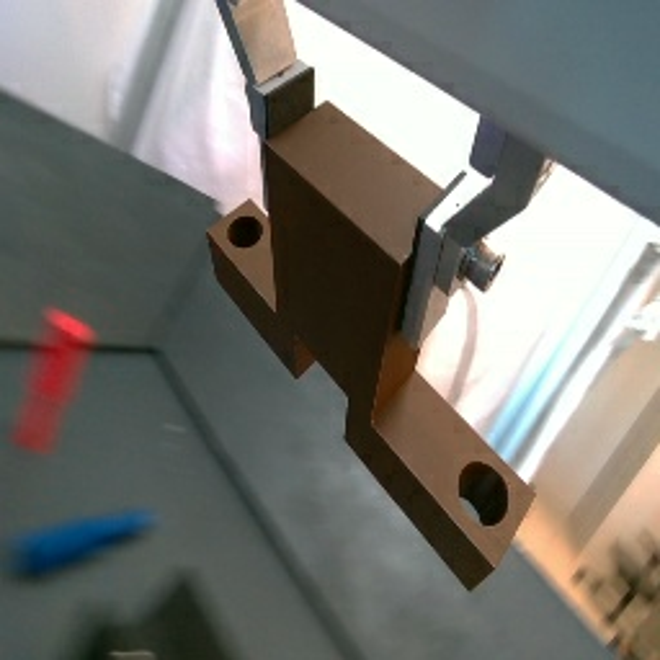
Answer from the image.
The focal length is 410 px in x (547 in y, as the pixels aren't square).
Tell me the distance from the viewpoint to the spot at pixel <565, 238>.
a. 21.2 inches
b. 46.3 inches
a. 21.2 inches

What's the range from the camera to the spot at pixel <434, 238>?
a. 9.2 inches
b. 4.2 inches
b. 4.2 inches

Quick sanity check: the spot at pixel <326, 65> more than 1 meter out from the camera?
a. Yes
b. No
b. No

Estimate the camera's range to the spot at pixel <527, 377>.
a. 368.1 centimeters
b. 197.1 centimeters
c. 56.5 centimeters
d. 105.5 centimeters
c. 56.5 centimeters

